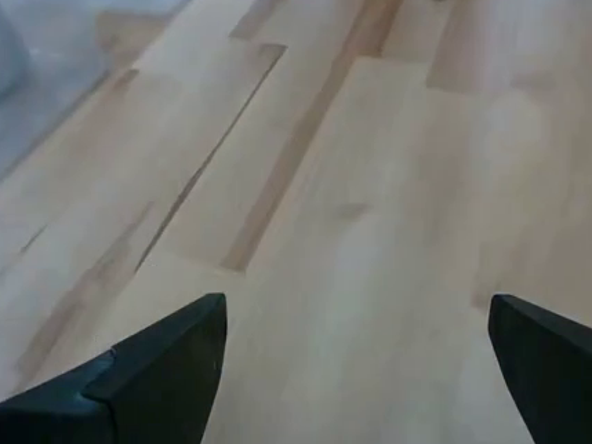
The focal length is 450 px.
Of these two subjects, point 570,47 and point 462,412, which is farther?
point 570,47

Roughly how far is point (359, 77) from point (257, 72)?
0.059m

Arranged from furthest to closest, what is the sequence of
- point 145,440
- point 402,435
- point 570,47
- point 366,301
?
point 570,47 → point 366,301 → point 402,435 → point 145,440

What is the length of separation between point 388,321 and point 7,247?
169 mm

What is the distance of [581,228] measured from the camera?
0.176 metres

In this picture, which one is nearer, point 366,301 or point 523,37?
point 366,301

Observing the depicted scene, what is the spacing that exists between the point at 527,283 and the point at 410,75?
13.6 centimetres

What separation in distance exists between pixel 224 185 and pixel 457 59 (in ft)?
0.496

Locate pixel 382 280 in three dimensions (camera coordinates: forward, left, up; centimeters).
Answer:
(17.2, -3.4, -2.3)

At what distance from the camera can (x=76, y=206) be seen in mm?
215

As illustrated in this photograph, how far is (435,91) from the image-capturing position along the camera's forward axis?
236 mm

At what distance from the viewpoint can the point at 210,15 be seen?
1.009ft

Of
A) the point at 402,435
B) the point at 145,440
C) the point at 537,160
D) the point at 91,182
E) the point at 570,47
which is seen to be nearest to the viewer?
the point at 145,440

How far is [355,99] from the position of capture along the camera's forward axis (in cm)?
23.9

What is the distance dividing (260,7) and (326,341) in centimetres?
24.2

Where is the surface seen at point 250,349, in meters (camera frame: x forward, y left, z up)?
(0.161, 0.016, -0.046)

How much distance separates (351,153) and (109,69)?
166mm

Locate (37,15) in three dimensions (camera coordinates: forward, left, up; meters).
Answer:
(0.333, 0.185, 0.148)

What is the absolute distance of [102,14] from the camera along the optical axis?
12.72 inches

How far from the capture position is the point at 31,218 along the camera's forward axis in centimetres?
21.3

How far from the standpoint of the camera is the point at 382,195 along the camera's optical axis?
19.8 cm

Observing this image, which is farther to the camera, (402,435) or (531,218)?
(531,218)

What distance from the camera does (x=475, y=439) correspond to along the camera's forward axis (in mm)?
134
